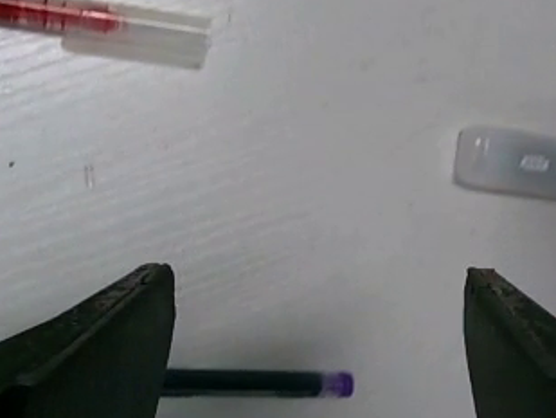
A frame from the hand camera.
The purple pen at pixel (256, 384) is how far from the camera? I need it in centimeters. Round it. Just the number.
24
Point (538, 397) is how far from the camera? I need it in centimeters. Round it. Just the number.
9
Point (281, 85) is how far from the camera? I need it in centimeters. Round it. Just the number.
24
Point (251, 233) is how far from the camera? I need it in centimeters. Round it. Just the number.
24
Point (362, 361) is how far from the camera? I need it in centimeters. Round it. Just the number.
26
